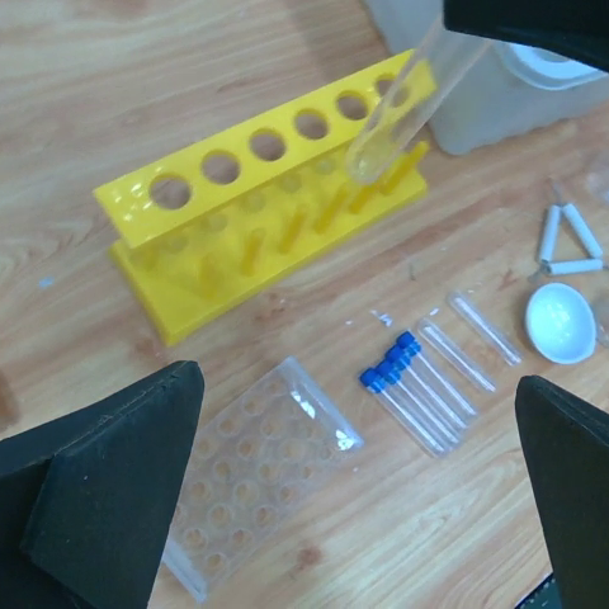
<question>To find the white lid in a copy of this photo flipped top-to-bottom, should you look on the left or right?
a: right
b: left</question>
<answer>a</answer>
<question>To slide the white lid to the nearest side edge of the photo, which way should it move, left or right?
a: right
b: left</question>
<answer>a</answer>
